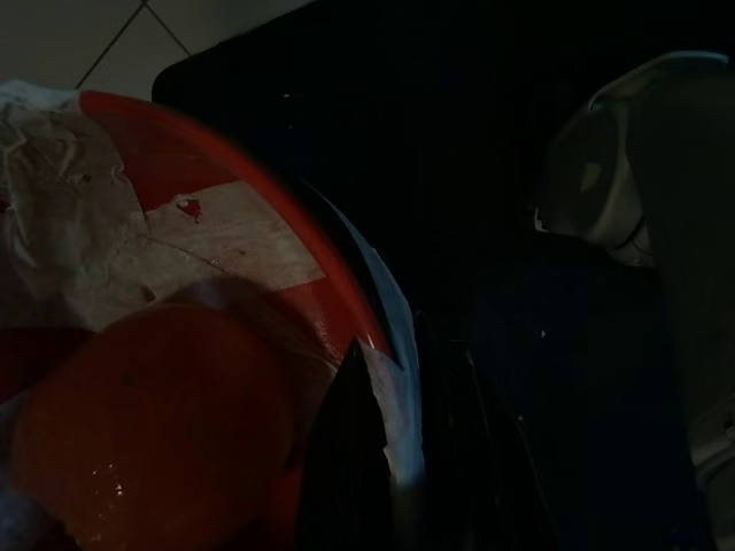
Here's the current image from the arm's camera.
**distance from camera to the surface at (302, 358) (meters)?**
approximately 0.131m

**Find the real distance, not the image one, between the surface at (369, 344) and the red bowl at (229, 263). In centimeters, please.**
approximately 7.0cm

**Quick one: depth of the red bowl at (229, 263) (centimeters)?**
approximately 12.9cm

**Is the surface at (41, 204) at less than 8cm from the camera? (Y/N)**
N

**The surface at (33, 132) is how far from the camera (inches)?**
approximately 3.7in

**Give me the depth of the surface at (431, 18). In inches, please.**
approximately 17.8in

